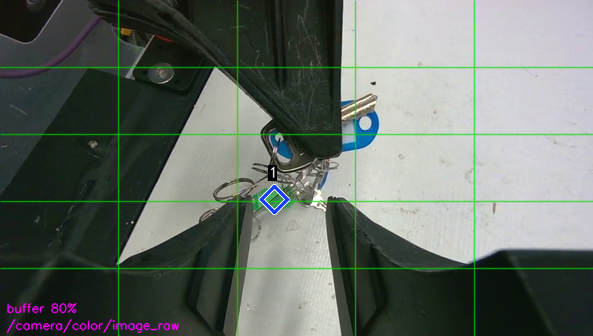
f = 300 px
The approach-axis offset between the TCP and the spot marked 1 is 0.09 m.
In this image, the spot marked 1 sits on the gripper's left.
